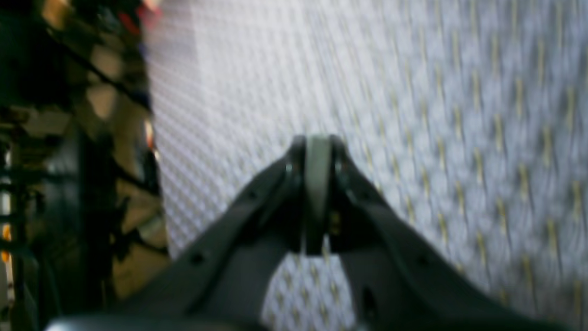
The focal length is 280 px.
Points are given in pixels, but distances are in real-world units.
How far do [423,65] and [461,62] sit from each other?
0.03m

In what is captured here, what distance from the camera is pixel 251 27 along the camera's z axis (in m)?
0.42

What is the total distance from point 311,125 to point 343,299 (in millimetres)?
183

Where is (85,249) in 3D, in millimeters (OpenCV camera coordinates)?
(-415, 166, 580)

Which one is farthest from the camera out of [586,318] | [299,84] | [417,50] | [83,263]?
[83,263]

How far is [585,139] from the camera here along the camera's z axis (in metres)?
0.16

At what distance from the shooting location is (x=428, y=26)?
244 millimetres

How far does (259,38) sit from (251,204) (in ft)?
1.22

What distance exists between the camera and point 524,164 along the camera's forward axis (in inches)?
7.24

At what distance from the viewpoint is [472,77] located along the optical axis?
215 mm

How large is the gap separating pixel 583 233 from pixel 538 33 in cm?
13.9

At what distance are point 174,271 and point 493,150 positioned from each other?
8.74 inches

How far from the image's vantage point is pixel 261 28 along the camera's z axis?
1.316 feet

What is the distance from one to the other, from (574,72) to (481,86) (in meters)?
0.05

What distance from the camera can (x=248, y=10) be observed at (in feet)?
1.40

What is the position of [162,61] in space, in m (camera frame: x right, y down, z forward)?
(-0.264, -0.210, 0.591)

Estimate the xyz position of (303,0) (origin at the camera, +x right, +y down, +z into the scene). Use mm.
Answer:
(13, -204, 353)

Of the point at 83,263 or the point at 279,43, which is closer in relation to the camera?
the point at 279,43

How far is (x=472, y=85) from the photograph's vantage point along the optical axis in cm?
21.4

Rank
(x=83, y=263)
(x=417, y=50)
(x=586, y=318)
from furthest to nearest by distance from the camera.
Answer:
1. (x=83, y=263)
2. (x=417, y=50)
3. (x=586, y=318)

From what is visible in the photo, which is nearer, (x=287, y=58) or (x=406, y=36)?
(x=406, y=36)

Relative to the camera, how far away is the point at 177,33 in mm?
566

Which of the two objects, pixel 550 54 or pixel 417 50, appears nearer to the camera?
pixel 550 54
